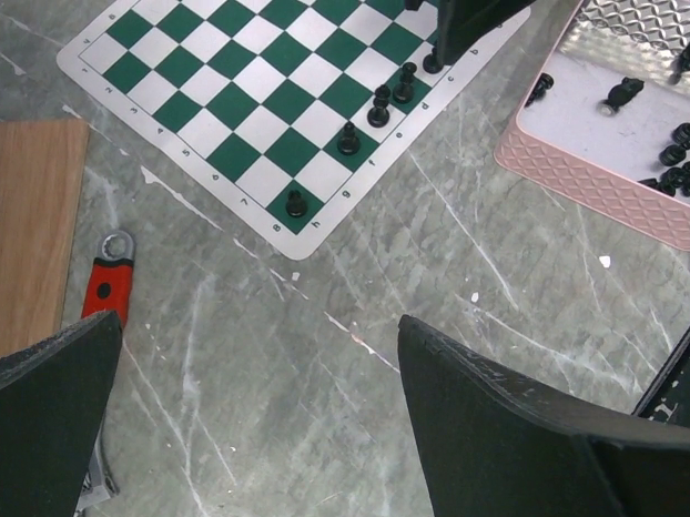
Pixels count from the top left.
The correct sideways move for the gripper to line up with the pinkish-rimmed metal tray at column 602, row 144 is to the right.
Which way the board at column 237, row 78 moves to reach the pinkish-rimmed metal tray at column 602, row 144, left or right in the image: right.
